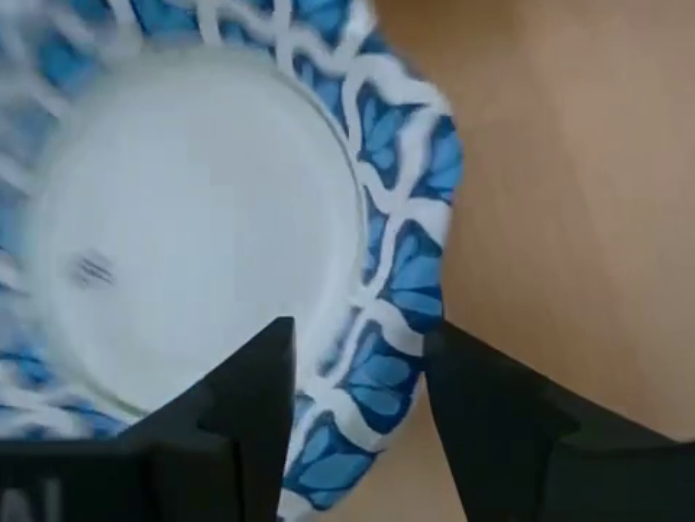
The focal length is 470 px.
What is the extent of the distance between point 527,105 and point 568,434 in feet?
0.417

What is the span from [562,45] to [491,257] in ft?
0.244

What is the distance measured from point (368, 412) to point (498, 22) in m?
0.140

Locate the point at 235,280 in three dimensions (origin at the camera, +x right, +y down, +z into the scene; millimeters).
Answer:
(-36, 6, 148)

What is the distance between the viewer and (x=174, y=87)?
0.496ft

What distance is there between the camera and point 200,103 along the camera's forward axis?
151 mm

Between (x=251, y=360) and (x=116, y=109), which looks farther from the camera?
(x=116, y=109)

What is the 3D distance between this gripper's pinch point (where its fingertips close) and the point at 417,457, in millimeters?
62

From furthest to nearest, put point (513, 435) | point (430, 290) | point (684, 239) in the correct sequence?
point (684, 239)
point (430, 290)
point (513, 435)

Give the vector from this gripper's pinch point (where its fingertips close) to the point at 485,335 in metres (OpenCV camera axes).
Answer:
(0.038, 0.005, 0.040)

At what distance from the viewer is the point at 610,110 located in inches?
5.92

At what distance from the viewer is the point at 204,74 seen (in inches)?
5.90

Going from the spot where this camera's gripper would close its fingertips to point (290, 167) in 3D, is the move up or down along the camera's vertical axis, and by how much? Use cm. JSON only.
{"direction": "up", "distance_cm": 4.8}

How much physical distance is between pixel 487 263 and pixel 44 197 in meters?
0.152

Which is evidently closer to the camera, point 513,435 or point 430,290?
point 513,435

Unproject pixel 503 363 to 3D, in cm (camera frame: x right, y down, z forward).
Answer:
(2.6, 1.7, 8.1)

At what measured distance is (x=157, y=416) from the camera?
2.39 inches

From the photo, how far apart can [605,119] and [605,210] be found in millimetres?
30

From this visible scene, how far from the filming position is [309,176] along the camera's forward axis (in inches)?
5.72

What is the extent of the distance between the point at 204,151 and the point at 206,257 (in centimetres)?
3.5

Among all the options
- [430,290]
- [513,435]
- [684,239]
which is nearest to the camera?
[513,435]

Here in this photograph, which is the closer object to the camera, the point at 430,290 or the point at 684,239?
the point at 430,290

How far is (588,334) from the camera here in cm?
14.2

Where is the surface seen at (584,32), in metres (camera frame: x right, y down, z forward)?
(0.078, -0.075, 0.156)

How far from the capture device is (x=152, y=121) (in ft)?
0.501

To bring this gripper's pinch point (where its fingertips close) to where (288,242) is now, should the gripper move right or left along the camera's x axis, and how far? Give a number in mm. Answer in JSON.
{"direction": "left", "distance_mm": 24}

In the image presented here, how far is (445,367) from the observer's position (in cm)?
9.1
